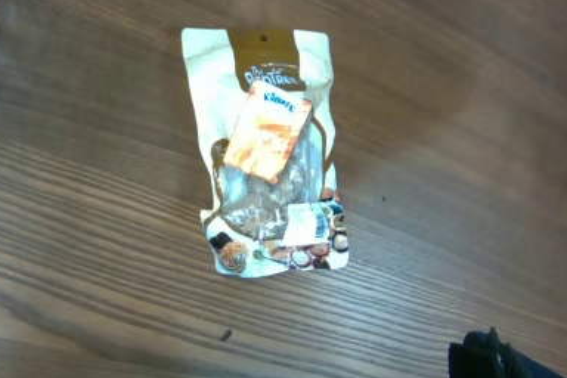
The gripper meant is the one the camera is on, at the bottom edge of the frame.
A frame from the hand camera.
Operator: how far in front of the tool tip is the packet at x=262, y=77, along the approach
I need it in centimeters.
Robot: approx. 35.5 cm
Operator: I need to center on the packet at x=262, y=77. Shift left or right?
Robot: right
